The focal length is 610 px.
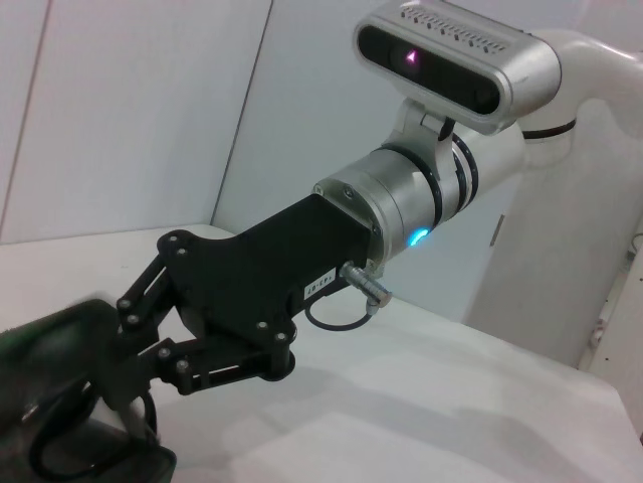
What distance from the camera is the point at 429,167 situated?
1.177 feet

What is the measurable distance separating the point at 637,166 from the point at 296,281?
5.341 feet

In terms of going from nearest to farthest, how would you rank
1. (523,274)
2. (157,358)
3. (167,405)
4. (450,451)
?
(157,358) → (167,405) → (450,451) → (523,274)

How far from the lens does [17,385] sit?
23.8 centimetres

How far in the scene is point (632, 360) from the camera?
1.679 m

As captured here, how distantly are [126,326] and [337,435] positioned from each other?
189 millimetres

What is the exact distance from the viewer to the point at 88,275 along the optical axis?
1.824 ft

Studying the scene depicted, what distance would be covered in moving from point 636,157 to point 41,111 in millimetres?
1566

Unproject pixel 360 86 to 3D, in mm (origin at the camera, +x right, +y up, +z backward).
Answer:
(61, 216, -835)

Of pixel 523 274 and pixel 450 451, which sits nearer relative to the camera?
pixel 450 451

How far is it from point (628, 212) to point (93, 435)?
1680 mm

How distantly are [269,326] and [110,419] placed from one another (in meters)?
0.122

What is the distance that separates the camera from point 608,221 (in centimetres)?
168.8

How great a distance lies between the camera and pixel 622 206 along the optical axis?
1.675 meters

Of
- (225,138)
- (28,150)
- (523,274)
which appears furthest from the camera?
(523,274)

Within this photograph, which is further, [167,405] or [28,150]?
[28,150]

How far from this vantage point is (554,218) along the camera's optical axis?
171.8 centimetres

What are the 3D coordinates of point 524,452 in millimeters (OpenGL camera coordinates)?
(164, -162, -482)

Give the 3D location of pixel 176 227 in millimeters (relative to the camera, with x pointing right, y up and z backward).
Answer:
(-189, 22, -833)

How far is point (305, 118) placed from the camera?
0.864m

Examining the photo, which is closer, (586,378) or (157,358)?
(157,358)

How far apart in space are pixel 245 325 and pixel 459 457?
24.1 cm

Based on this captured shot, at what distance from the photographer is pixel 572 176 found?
169.4 cm
